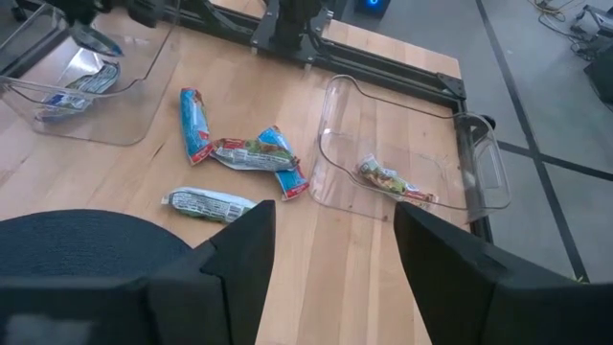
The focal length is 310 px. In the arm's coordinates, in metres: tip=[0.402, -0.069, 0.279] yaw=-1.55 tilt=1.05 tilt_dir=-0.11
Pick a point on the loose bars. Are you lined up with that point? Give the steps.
Loose bars: pixel (248, 152)
Spot straight below the gripper: below the image
Offset right in the image ~ -0.036 m
Offset up in the image ~ 0.239 m
Image right, in the arm's axes = (cos(yaw), sin(yaw)) = (cos(-1.55), sin(-1.55)) = (0.021, -1.000)
Image up, in the arm's axes = (-sin(yaw), cos(yaw)) = (1.000, 0.021)
Move = offset right * image right + offset up * image up = -0.036 * (0.021, -1.000) + 0.239 * (1.000, 0.021) = (0.238, 0.041) m
Target = tip + move = (0.402, -0.069) + (0.238, 0.041) = (0.640, -0.028) m
Length of the move = sqrt(0.238**2 + 0.041**2) = 0.242 m
Lined up (within 0.02 m)? 0.242 >= 0.02, so no
